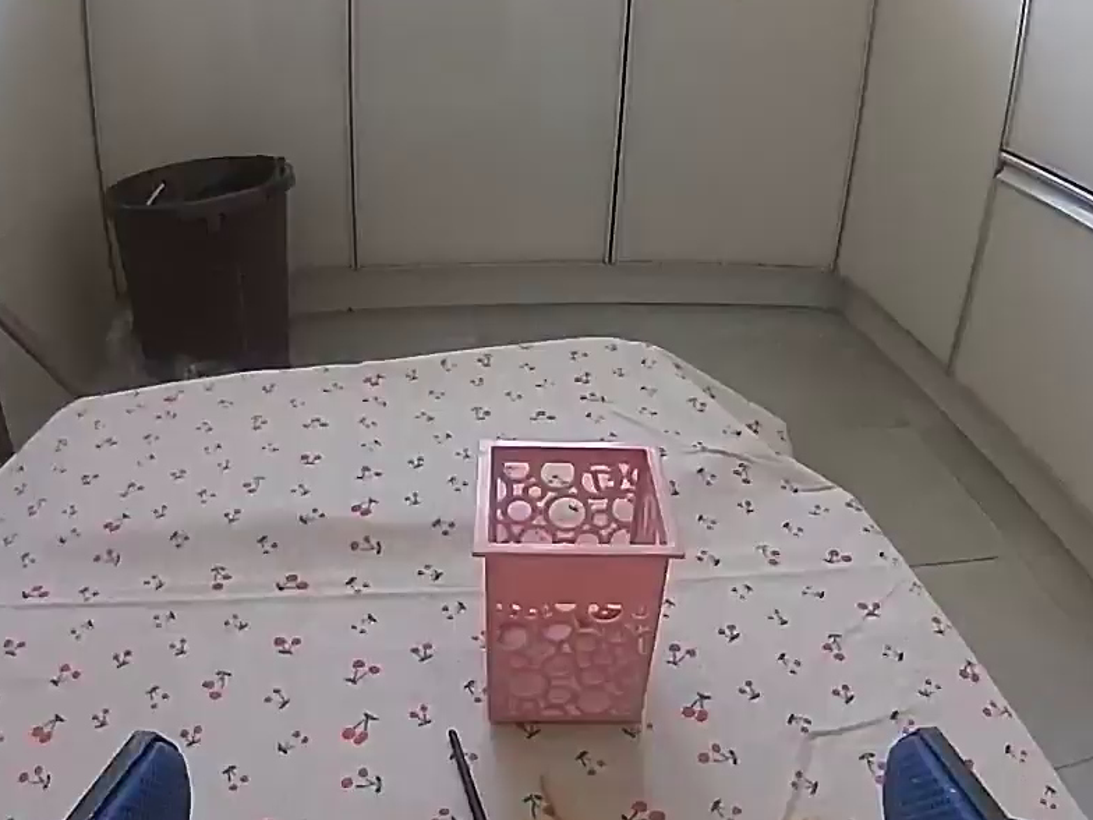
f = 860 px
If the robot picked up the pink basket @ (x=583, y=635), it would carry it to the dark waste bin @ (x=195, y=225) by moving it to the left in the frame.
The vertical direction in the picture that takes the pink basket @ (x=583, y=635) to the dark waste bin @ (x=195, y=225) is up.
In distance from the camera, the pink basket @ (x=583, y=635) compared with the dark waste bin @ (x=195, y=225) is closer.
